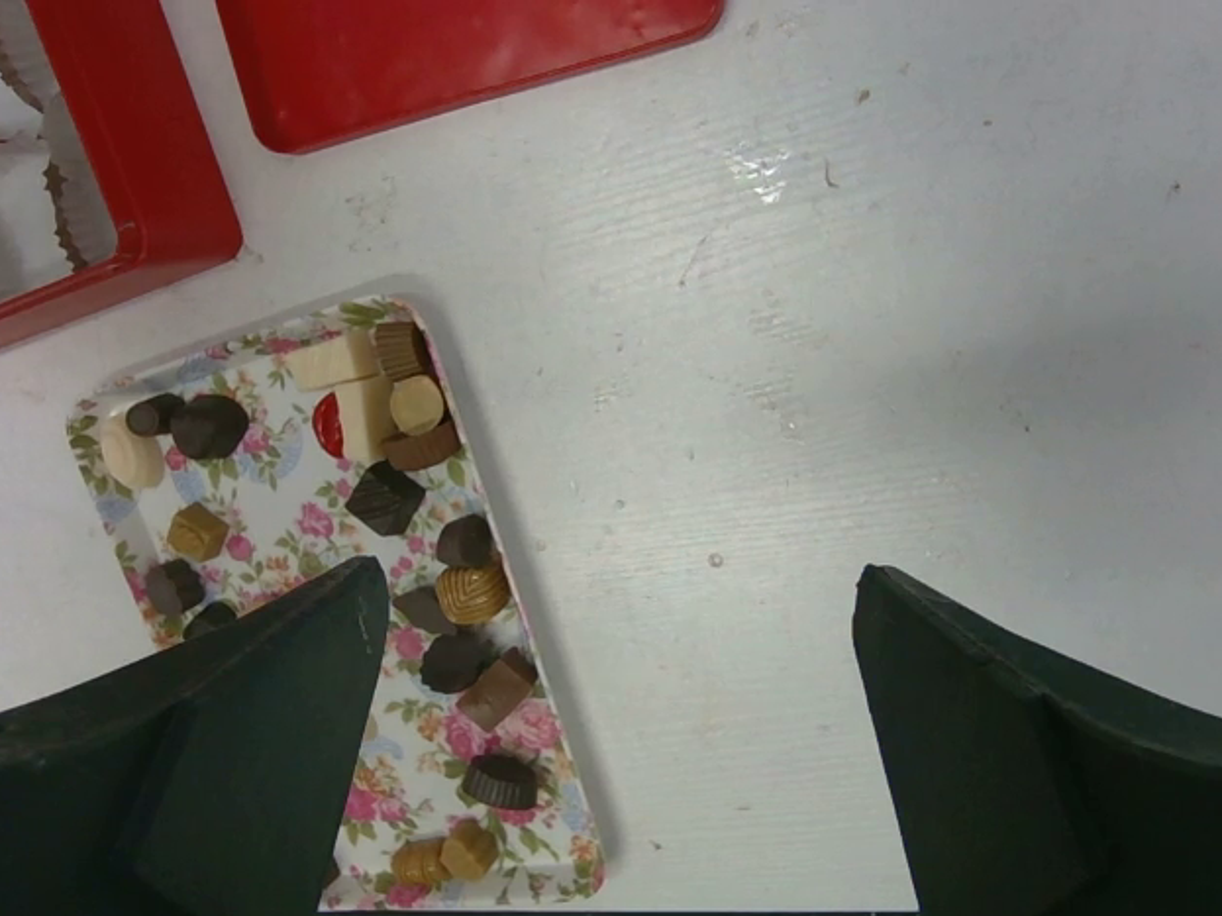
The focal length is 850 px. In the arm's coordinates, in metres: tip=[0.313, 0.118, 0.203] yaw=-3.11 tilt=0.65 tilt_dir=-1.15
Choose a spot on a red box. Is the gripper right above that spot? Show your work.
Red box: pixel (106, 40)
Going straight down, the gripper lands at: (768, 383)
Gap right in the picture ≈ -0.255 m
Gap up in the picture ≈ 0.129 m
Picture right, in the arm's axes = (cos(yaw), sin(yaw)) = (cos(-3.11), sin(-3.11)) = (-1.000, -0.032)
Picture up, in the arm's axes = (-sin(yaw), cos(yaw)) = (0.032, -1.000)
Move = gap right · picture right + gap up · picture up = -0.255 · (-1.000, -0.032) + 0.129 · (0.032, -1.000) = (0.259, -0.121) m
Target = tip + move = (0.313, 0.118) + (0.259, -0.121) = (0.572, -0.003) m
Distance to move = √(0.259² + (-0.121)²) = 0.286 m
Lined up (within 0.02 m)? 0.286 ≥ 0.02, so no
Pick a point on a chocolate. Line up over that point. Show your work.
Chocolate: pixel (383, 501)
Going straight down, the gripper lands at: (768, 383)
Gap right in the picture ≈ -0.163 m
Gap up in the picture ≈ -0.057 m
Picture right, in the arm's axes = (cos(yaw), sin(yaw)) = (cos(-3.11), sin(-3.11)) = (-1.000, -0.032)
Picture up, in the arm's axes = (-sin(yaw), cos(yaw)) = (0.032, -1.000)
Move = gap right · picture right + gap up · picture up = -0.163 · (-1.000, -0.032) + (-0.057) · (0.032, -1.000) = (0.161, 0.062) m
Target = tip + move = (0.313, 0.118) + (0.161, 0.062) = (0.474, 0.180) m
Distance to move = √(0.161² + 0.062²) = 0.173 m
Lined up before the move (within 0.02 m)? 0.173 ≥ 0.02, so no
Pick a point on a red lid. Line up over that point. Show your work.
Red lid: pixel (356, 67)
Going straight down, the gripper lands at: (768, 383)
Gap right in the picture ≈ -0.169 m
Gap up in the picture ≈ 0.120 m
Picture right, in the arm's axes = (cos(yaw), sin(yaw)) = (cos(-3.11), sin(-3.11)) = (-1.000, -0.032)
Picture up, in the arm's axes = (-sin(yaw), cos(yaw)) = (0.032, -1.000)
Move = gap right · picture right + gap up · picture up = -0.169 · (-1.000, -0.032) + 0.120 · (0.032, -1.000) = (0.173, -0.115) m
Target = tip + move = (0.313, 0.118) + (0.173, -0.115) = (0.486, 0.003) m
Distance to move = √(0.173² + (-0.115)²) = 0.208 m
Lined up before the move (within 0.02 m)? 0.208 ≥ 0.02, so no
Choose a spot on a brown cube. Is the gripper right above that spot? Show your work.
Brown cube: pixel (199, 530)
Going straight down, the gripper lands at: (768, 383)
Gap right in the picture ≈ -0.268 m
Gap up in the picture ≈ -0.082 m
Picture right, in the arm's axes = (cos(yaw), sin(yaw)) = (cos(-3.11), sin(-3.11)) = (-1.000, -0.032)
Picture up, in the arm's axes = (-sin(yaw), cos(yaw)) = (0.032, -1.000)
Move = gap right · picture right + gap up · picture up = -0.268 · (-1.000, -0.032) + (-0.082) · (0.032, -1.000) = (0.265, 0.091) m
Target = tip + move = (0.313, 0.118) + (0.265, 0.091) = (0.578, 0.209) m
Distance to move = √(0.265² + 0.091²) = 0.280 m
Lined up (within 0.02 m)? 0.280 ≥ 0.02, so no
